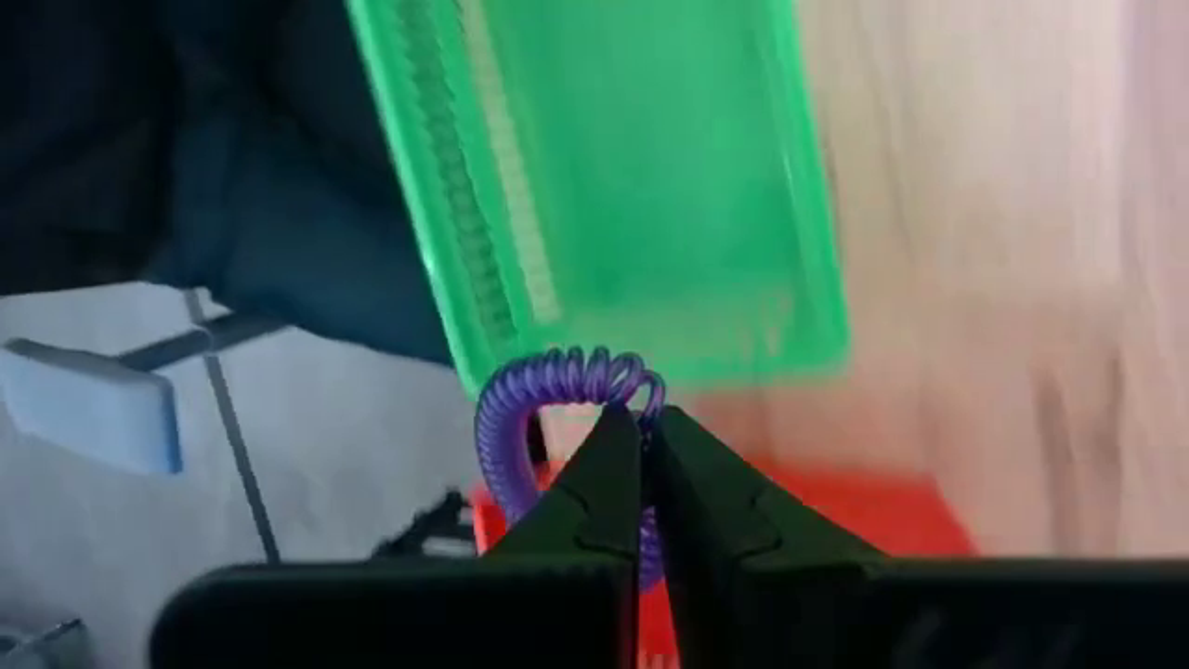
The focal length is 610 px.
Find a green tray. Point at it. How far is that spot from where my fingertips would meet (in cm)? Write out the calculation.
Where the fingertips would meet: pixel (650, 434), depth: about 10.9 cm
Green tray: pixel (601, 121), depth: about 20.6 cm
Forward = object depth - fingertip depth = 20.6 - 10.9 = 9.7 cm
Right of the fingertips: about -0.7 cm
Down from the fingertips: about -9.0 cm
Straight-line distance = sqrt(forward^2 + right^2 + down^2) = sqrt(9.7^2 + (-0.7)^2 + (-9.0)^2) = 13.3 cm
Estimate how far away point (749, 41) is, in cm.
18.1
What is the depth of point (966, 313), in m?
0.180
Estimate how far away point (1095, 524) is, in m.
0.179
